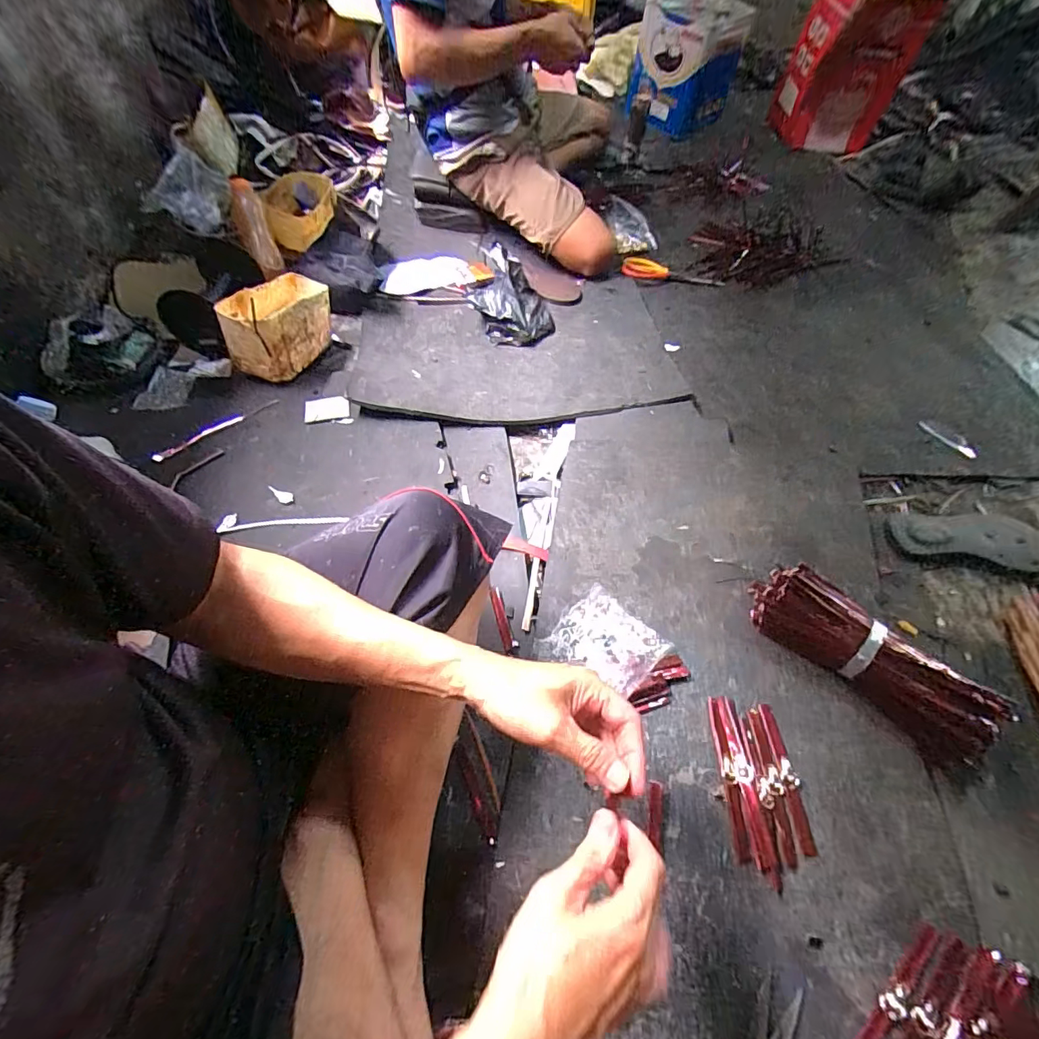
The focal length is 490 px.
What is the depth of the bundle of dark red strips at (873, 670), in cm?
55.5
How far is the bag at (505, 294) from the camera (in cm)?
102.0
